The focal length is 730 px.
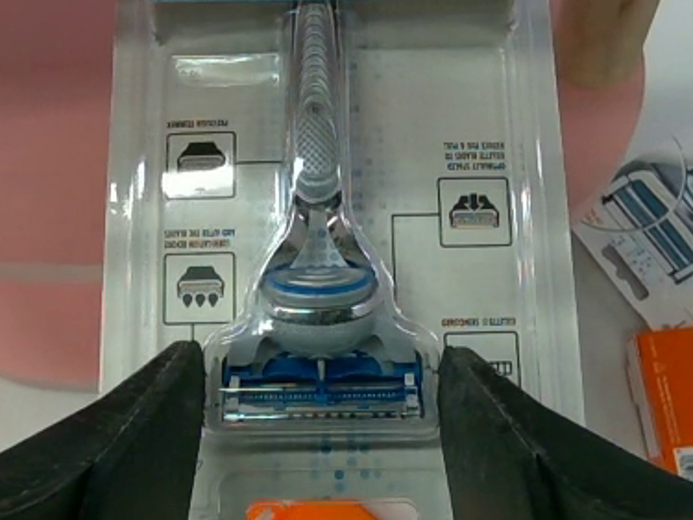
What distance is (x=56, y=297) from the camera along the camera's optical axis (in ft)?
1.41

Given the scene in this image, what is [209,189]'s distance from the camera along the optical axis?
154mm

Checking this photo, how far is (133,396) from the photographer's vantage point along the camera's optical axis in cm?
10.9

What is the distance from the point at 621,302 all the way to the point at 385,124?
12.13 inches

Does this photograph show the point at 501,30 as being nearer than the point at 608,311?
Yes

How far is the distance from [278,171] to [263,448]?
2.28 inches

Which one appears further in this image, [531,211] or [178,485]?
[531,211]

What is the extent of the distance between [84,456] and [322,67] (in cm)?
9.2

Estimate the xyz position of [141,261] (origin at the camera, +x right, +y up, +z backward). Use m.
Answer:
(-0.043, 0.000, -0.151)

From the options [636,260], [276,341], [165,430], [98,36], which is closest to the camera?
[165,430]

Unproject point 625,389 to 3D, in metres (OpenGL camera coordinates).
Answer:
(0.152, -0.071, -0.400)

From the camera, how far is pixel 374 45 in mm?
156

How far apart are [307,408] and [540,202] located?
63 mm

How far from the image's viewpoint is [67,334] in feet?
1.38

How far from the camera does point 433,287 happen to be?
152 mm

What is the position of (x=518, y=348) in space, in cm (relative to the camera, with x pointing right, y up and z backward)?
(3.5, -1.8, -15.1)

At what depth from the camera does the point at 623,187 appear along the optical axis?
430 millimetres

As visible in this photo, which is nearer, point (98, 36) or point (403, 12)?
point (403, 12)

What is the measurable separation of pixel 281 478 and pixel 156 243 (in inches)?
2.17

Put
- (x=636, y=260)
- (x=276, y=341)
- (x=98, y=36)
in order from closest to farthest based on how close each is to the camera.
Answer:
(x=276, y=341) → (x=98, y=36) → (x=636, y=260)

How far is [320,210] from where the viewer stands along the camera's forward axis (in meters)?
0.15

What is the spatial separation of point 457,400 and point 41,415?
37.1 cm

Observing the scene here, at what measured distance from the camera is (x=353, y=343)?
142mm
